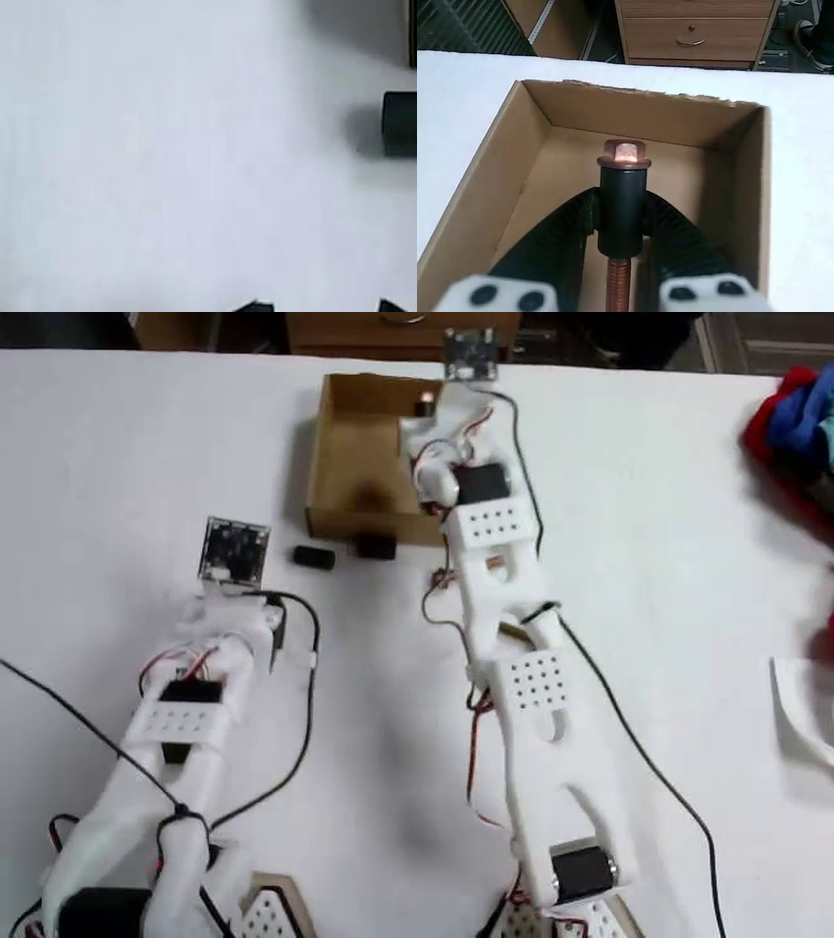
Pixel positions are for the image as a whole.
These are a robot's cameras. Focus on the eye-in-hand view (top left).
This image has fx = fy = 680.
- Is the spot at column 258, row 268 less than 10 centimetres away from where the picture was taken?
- No
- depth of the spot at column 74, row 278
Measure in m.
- 0.190 metres
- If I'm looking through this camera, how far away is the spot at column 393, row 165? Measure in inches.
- 7.3 inches
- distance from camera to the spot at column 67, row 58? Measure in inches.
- 9.1 inches
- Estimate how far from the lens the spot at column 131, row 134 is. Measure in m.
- 0.210 metres
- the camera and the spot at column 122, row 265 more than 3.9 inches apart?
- Yes
